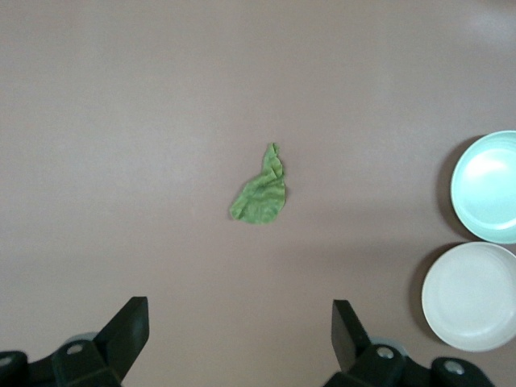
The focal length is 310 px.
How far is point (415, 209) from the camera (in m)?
0.57
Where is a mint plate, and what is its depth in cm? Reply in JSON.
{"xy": [487, 188], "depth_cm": 56.2}
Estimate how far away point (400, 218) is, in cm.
57.0
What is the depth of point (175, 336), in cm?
57.5
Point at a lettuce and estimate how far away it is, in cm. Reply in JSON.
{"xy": [260, 196], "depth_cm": 55.6}
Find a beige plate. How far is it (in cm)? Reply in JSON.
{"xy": [470, 297], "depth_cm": 57.1}
